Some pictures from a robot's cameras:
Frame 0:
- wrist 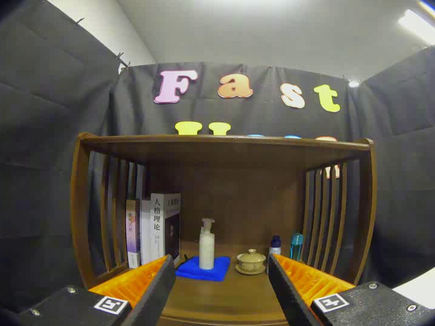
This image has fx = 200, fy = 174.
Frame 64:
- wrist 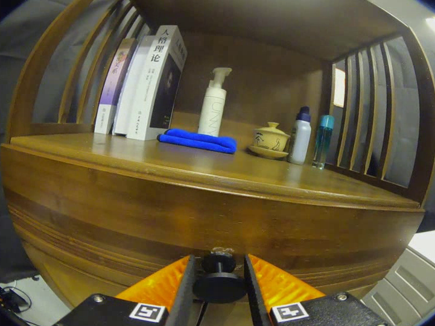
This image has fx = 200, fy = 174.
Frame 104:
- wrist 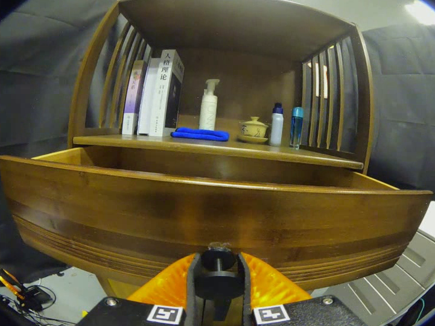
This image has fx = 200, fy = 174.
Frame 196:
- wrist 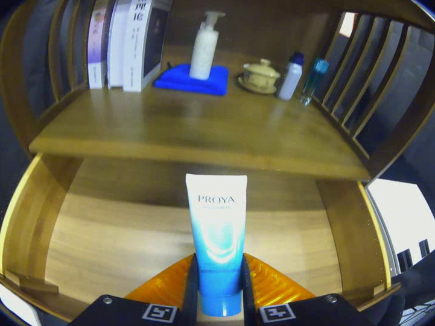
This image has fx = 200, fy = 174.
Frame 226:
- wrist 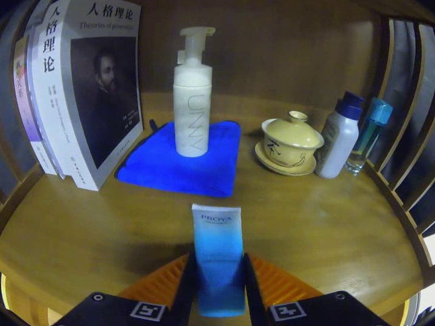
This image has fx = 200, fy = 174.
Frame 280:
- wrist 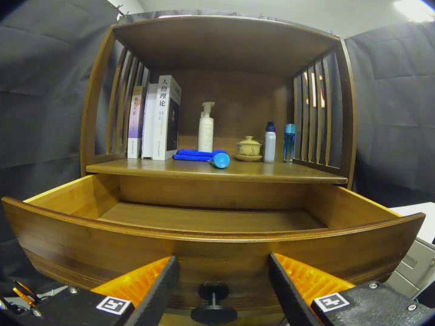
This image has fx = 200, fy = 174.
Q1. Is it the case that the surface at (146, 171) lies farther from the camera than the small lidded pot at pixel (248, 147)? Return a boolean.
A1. false

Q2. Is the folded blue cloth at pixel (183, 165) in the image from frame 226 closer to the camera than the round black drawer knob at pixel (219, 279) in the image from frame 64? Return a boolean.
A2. false

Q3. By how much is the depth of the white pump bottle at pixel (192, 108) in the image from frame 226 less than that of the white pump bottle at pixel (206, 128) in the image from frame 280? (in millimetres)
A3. 363 millimeters

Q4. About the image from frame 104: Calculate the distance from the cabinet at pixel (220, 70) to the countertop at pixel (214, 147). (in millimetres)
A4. 440 millimeters

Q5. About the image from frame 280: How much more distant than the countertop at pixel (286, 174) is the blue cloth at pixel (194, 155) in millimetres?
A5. 162 millimeters

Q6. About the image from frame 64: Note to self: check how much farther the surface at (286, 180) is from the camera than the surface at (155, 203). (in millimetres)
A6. 45 millimeters

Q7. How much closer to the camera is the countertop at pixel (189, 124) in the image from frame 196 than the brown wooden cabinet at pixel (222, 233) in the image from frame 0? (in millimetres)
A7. 326 millimeters

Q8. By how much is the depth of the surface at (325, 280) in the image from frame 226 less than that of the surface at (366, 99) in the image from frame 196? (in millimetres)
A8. 159 millimeters

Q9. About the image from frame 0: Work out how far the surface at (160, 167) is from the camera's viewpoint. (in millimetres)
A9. 640 millimeters

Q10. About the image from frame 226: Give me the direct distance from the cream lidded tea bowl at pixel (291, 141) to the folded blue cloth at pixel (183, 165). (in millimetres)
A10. 126 millimeters

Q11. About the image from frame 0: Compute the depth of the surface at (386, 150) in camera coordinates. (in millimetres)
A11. 849 millimeters

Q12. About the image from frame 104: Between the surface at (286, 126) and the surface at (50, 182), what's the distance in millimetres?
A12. 640 millimeters

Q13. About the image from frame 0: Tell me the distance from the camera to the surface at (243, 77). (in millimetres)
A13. 1185 millimeters

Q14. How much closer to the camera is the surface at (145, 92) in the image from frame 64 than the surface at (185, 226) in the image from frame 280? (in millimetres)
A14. 52 millimeters

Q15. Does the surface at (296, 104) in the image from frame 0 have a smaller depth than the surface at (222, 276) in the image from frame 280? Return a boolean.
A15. false

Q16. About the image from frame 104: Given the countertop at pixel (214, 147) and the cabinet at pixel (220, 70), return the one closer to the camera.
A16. the countertop

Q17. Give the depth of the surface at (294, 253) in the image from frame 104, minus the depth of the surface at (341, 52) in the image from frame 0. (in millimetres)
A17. -1501 millimeters

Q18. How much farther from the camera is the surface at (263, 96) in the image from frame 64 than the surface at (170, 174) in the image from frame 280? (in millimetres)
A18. 133 millimeters

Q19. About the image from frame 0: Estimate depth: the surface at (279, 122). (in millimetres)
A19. 1088 millimeters

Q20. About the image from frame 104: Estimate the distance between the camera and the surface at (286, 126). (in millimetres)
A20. 623 millimeters

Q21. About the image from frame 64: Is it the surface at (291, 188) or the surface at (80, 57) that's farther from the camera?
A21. the surface at (80, 57)

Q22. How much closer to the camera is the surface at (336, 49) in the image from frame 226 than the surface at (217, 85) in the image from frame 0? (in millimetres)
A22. 954 millimeters

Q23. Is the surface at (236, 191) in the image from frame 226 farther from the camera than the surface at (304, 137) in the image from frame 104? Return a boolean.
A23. false

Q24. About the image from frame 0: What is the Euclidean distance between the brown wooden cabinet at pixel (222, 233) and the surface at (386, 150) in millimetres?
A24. 1079 millimeters

